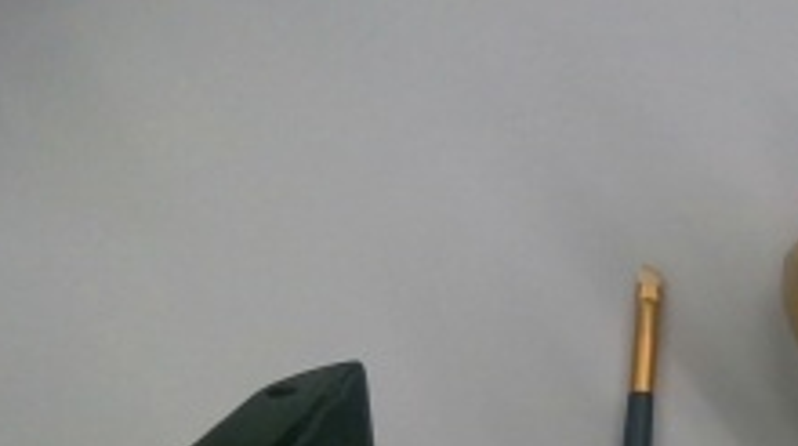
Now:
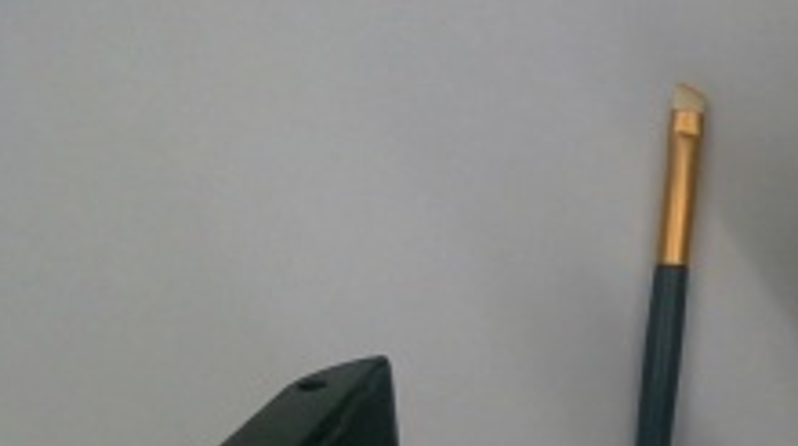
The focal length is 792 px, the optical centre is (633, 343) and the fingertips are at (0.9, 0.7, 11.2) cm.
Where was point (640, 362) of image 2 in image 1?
out of view
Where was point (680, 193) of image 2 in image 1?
[645, 342]
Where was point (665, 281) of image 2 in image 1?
[637, 404]
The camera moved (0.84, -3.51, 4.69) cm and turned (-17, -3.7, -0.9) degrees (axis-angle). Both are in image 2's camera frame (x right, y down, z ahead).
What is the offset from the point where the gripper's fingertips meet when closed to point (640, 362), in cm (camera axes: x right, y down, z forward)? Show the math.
Same point in image 1: out of view, so can't triangulate
Estimated depth ≈ 17.6 cm
Right of the camera = (x - centre x) × depth / focal length = (640 - 633) × 17.6 / 792 = 0.2 cm
Down from the camera = (y - centre y) × depth / focal length = (362 - 343) × 17.6 / 792 = 0.4 cm
Offset = (right, down, depth) - fingertips = (0.2, 0.4, 17.6) - (0.9, 0.7, 11.2) = (-0.7, -0.3, 6.4) cm
Would the fingertips close on that exact spot? no
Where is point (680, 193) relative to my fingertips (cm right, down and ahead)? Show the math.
Same point in image 1: (645, 342)
Lens distortion: small
With the camera's turn undone = (645, 342) rotated by (17, 3.7, 0.9) degrees = (700, 100)
Parallax in y = 100 - 193 = -93 px
Pixels from centre = 100 - 343 = -243 px
Depth = (focal length × move down - pixels from centre × move ahead) / parallax = (792 × (-3.51) - (-243) × 4.69) / (-93) = (-2779.92 - (-1139.67)) / (-93) = -1640.25 / (-93) = 17.6 cm
Right of the camera = (x - centre x) × depth / focal length = (680 - 633) × 17.6 / 792 = 1.0 cm
Down from the camera = (y - centre y) × depth / focal length = (193 - 343) × 17.6 / 792 = -3.3 cm
Offset = (right, down, depth) - fingertips = (1.0, -3.3, 17.6) - (0.9, 0.7, 11.2) = (0.1, -4.0, 6.4) cm
Would the fingertips close on that exact spot? no
